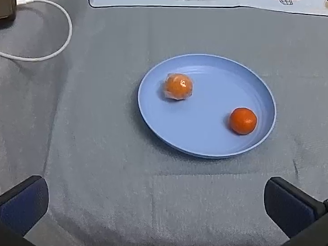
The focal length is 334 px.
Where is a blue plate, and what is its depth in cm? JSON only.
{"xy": [195, 141], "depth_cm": 44.8}
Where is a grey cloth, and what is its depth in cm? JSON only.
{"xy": [124, 203], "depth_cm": 38.4}
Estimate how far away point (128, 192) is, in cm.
39.4
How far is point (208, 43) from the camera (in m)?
0.609
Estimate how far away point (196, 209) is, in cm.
38.2
